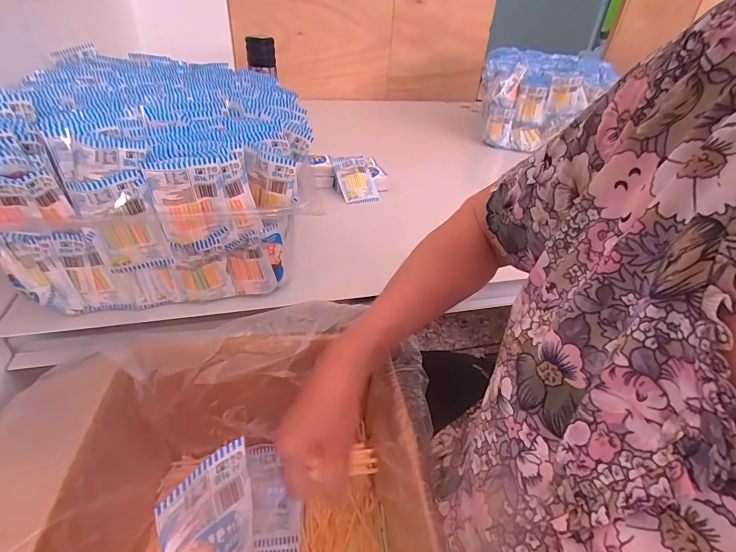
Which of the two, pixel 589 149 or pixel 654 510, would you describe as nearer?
pixel 654 510

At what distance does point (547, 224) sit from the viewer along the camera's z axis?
0.978ft

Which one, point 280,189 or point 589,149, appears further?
point 280,189

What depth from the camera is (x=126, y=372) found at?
366mm

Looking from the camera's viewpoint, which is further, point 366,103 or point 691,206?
point 366,103

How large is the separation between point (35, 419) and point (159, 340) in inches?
4.44

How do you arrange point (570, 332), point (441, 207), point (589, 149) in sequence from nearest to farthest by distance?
point (570, 332)
point (589, 149)
point (441, 207)

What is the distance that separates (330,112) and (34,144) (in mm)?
1224

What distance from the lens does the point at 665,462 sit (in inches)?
6.37

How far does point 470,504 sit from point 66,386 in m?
0.365

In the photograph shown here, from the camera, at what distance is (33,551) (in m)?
0.246

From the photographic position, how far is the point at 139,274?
423mm

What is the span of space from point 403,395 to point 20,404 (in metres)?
0.353

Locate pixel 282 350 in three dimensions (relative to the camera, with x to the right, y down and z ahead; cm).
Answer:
(-8.8, 7.7, 40.3)

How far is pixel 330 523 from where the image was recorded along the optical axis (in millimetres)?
434

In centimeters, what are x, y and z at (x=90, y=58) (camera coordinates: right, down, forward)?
(-40.8, -32.1, 57.7)

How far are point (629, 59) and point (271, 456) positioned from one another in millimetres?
1997

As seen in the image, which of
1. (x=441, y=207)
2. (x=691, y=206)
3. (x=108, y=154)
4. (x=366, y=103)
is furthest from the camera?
(x=366, y=103)

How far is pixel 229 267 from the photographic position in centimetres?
45.6

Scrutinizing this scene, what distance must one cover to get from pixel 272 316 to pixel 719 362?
35.7 centimetres

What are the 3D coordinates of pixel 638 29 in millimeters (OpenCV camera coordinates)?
(1086, -991, 1571)

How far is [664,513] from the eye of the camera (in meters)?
0.163

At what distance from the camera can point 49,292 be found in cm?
40.9
